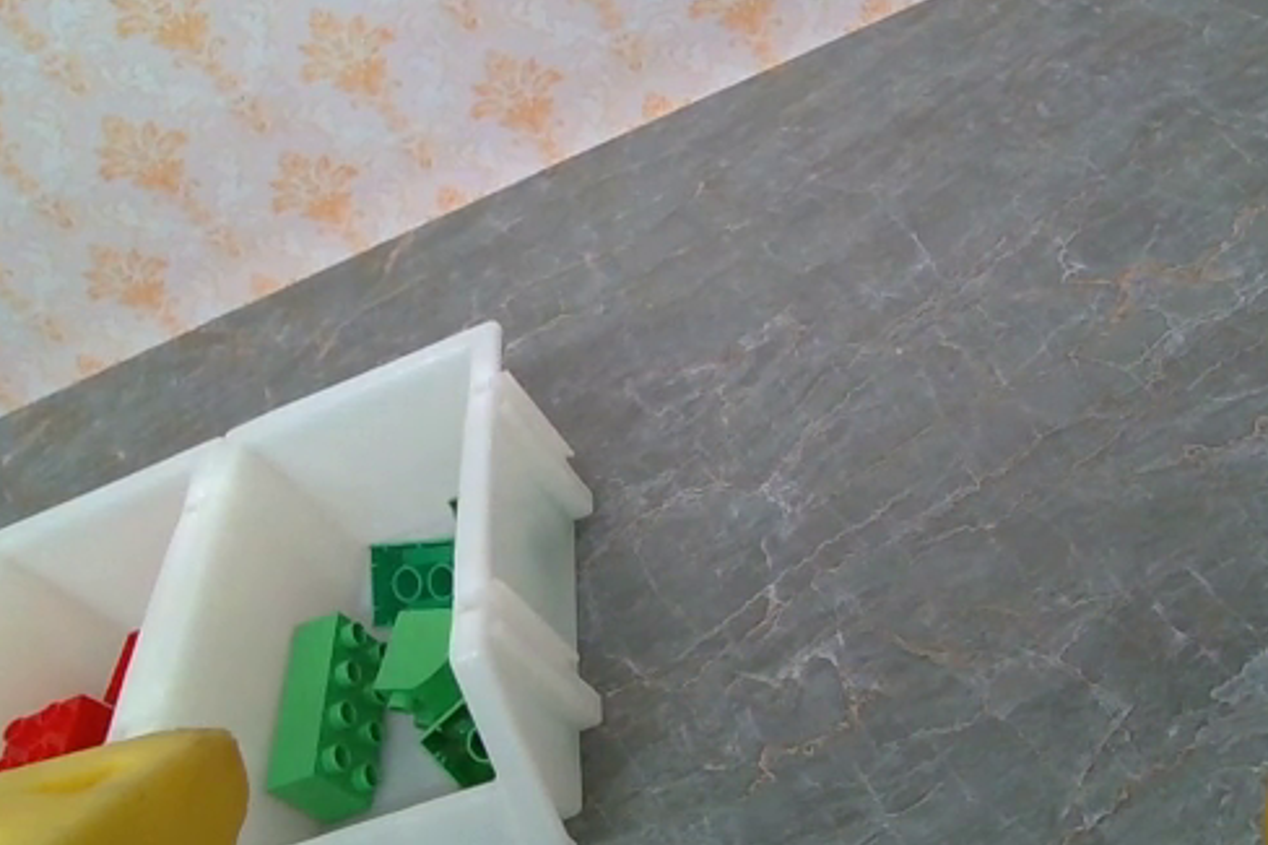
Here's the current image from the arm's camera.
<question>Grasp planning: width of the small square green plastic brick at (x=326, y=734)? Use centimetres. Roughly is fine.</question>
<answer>Approximately 3 centimetres</answer>
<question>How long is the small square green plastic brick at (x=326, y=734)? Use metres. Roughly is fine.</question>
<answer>Approximately 0.07 metres</answer>
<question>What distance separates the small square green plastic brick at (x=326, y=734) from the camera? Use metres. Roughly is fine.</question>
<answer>Approximately 0.34 metres</answer>
